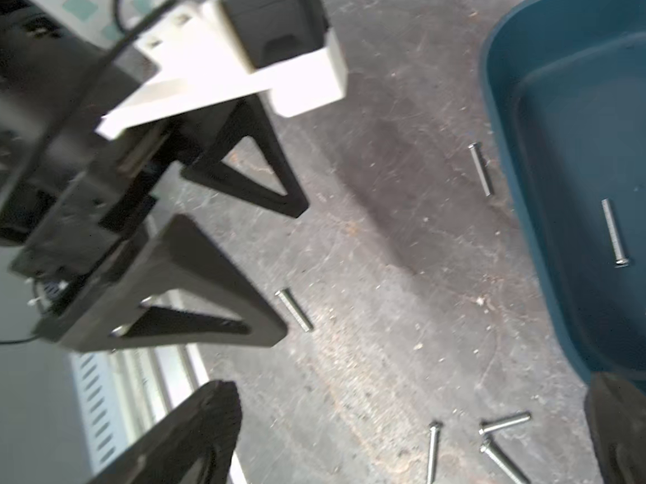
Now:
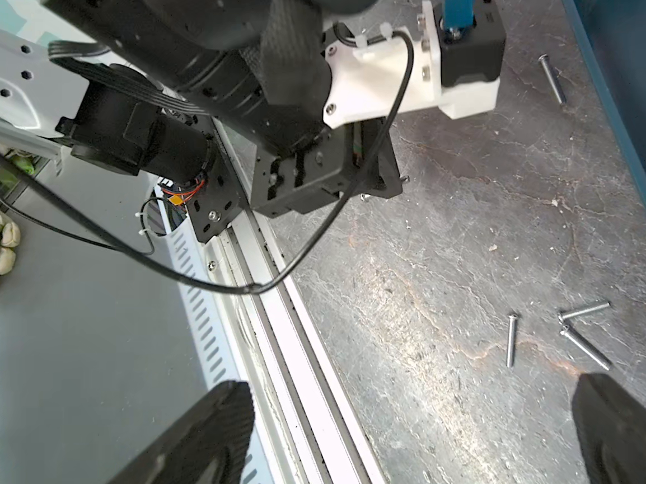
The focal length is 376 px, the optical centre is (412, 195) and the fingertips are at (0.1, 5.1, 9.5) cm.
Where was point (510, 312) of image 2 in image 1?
[433, 420]
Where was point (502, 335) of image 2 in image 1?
[424, 446]
